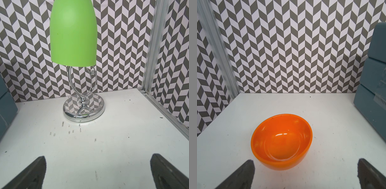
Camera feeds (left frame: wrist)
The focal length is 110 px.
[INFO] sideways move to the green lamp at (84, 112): left by 2cm
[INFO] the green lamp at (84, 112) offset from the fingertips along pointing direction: 22cm
